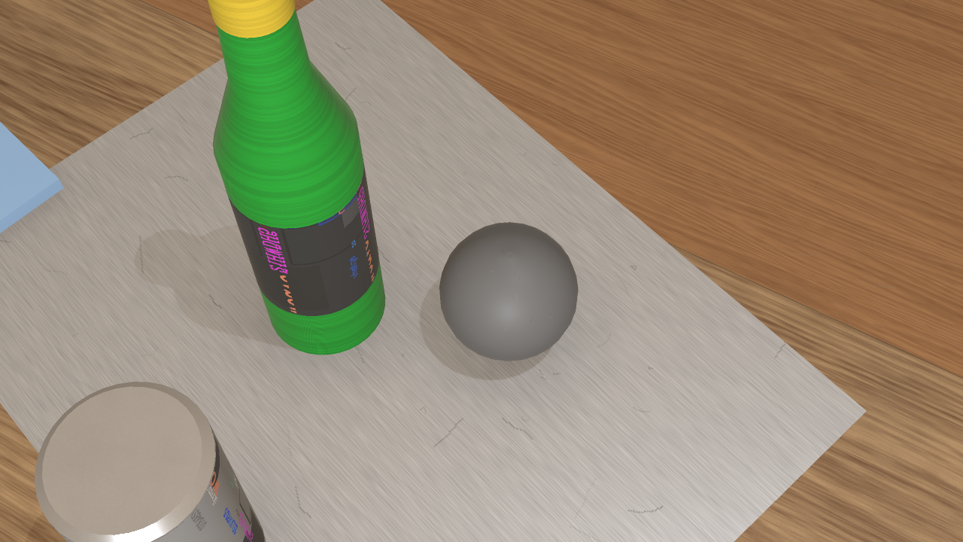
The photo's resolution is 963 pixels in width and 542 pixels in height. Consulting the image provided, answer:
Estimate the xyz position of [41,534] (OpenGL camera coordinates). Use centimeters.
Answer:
(-20.3, -12.1, -54.6)

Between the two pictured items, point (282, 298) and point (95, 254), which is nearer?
point (282, 298)

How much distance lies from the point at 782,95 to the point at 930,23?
0.987 ft

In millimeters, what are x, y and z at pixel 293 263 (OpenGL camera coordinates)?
(-82, 3, -517)

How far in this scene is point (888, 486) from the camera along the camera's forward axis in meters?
0.553

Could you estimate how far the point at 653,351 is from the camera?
0.591m

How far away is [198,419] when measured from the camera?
442mm

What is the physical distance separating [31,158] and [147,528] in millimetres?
301

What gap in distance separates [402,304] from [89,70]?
9.68 inches

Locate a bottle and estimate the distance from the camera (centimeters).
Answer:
(296,181), 47.0 centimeters

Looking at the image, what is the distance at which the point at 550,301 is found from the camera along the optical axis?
1.783 ft

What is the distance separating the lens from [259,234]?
504 mm

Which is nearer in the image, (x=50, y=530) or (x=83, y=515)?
(x=83, y=515)

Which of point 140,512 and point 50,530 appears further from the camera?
point 50,530

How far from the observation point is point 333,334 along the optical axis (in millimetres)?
575

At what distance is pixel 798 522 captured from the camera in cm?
54.4

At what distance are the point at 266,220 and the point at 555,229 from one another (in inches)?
7.43

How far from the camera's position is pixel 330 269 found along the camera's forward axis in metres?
0.527
